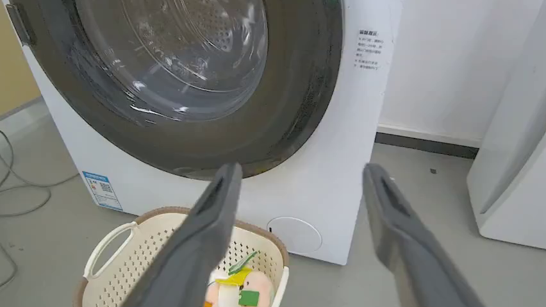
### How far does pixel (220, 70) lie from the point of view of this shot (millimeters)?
512 millimetres

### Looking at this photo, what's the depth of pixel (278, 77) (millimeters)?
411 millimetres

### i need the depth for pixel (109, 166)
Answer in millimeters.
678 millimetres

